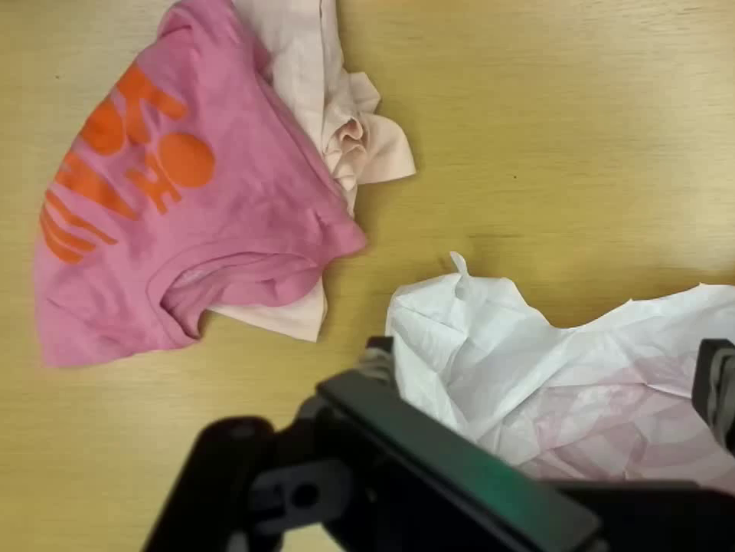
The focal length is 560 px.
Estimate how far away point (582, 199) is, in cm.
42.8
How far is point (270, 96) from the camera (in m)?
0.359
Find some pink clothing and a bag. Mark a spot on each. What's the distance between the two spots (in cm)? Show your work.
Pink clothing: at (255, 175), depth: about 36.4 cm
Bag: at (476, 346), depth: about 44.0 cm
Gap in the image plane: about 19.0 cm
Depth gap = 44.0 - 36.4 = 7.6 cm
Distance = sqrt(gap in the image plane^2 + depth gap^2) = sqrt(19.0^2 + 7.6^2) = 20.5 cm
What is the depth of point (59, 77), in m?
0.422
